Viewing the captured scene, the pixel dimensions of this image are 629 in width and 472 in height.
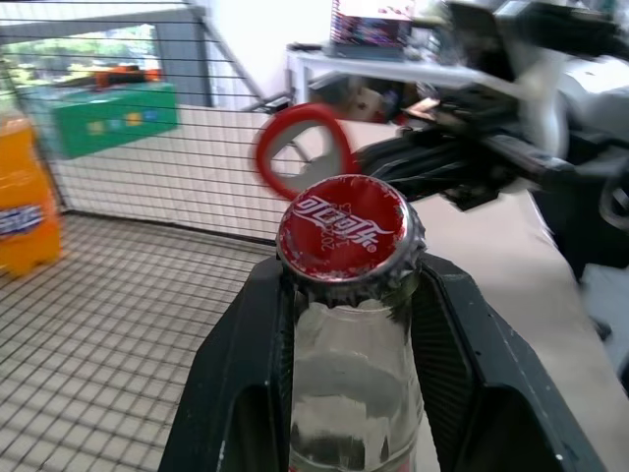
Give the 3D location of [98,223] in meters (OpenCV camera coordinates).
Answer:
(-0.220, -0.015, 0.392)

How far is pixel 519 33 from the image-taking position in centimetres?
16.2

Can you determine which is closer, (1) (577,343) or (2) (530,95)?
(2) (530,95)

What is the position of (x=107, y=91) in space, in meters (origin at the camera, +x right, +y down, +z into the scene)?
(-0.295, -0.209, 0.546)

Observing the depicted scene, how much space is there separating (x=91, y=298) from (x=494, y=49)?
31.4 cm

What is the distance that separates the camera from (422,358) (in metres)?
0.078

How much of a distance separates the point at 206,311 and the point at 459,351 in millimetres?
250

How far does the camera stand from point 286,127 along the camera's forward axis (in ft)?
0.562

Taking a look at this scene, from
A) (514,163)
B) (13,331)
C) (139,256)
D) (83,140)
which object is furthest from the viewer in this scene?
(83,140)

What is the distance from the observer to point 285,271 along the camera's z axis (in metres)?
0.084

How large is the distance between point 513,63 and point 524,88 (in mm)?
12

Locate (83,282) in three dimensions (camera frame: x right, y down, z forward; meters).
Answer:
(-0.190, 0.037, 0.315)

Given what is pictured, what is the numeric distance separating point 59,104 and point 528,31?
0.545 metres

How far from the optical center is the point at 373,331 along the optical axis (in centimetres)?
8.5

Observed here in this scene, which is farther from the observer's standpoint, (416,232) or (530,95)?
(530,95)

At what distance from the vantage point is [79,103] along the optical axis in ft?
1.652

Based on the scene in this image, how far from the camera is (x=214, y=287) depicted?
0.310 metres

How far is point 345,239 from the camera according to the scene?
8.2 cm

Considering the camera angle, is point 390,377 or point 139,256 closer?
point 390,377

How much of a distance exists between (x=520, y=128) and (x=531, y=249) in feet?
0.723

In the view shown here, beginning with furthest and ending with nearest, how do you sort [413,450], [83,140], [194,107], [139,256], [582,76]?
[194,107], [83,140], [139,256], [582,76], [413,450]

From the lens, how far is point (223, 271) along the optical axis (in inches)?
12.87

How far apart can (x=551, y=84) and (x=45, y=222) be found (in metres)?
0.361
